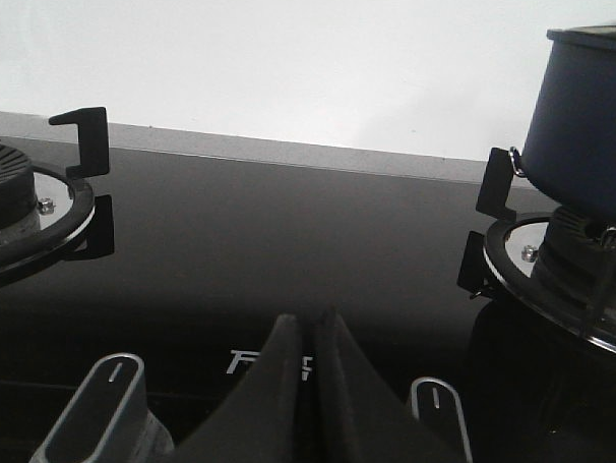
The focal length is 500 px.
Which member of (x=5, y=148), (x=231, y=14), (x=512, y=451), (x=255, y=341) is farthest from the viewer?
(x=231, y=14)

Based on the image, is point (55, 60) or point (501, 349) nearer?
point (501, 349)

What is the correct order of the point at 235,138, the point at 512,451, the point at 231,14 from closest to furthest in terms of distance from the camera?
the point at 512,451, the point at 231,14, the point at 235,138

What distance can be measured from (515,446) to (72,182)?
0.328 meters

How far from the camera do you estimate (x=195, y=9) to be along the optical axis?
0.501m

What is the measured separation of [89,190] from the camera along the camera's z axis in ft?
1.197

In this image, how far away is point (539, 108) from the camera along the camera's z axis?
0.966 ft

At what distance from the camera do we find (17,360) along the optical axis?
0.738ft

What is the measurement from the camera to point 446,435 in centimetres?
14.7

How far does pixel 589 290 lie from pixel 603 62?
0.124 metres

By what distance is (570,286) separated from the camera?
293 millimetres

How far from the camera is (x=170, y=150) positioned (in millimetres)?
494

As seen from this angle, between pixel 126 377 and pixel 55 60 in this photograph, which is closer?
pixel 126 377

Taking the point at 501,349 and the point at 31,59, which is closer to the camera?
the point at 501,349

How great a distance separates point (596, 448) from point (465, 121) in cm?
39.7

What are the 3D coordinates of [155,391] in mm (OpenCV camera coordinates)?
(-64, 67, 215)

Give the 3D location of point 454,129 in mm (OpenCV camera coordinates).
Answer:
(162, -112, 549)

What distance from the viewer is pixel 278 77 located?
53.0 centimetres

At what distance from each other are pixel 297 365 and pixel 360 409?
2.2cm

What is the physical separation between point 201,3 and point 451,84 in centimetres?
27.1

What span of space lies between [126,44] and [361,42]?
0.245 metres

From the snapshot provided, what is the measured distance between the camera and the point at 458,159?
54.7 cm

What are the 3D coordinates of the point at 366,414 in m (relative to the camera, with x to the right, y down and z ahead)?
(0.008, 0.024, 0.069)
